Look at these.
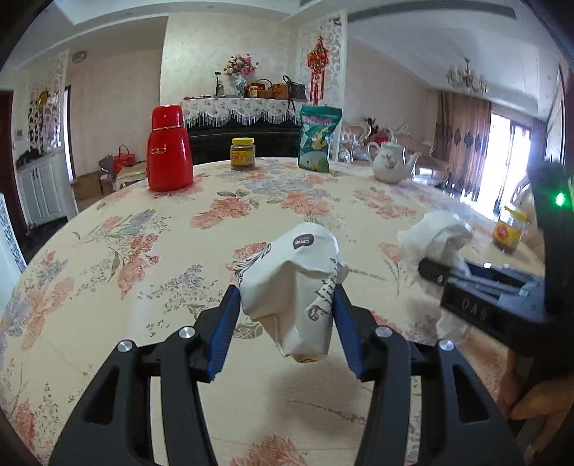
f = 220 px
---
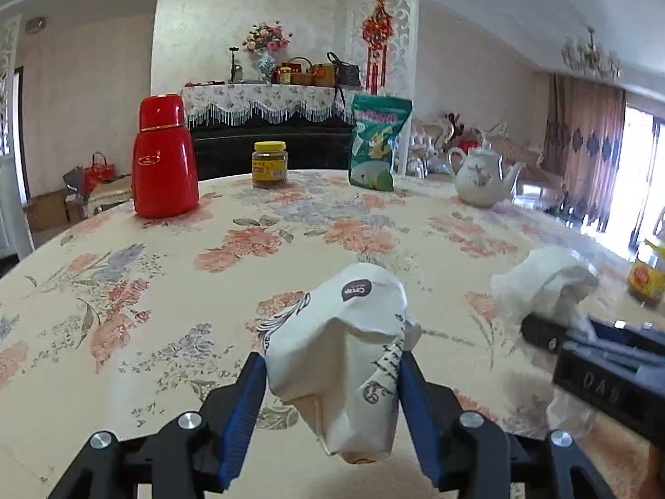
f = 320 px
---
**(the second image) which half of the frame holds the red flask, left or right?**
Left

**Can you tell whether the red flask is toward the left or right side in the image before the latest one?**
Left

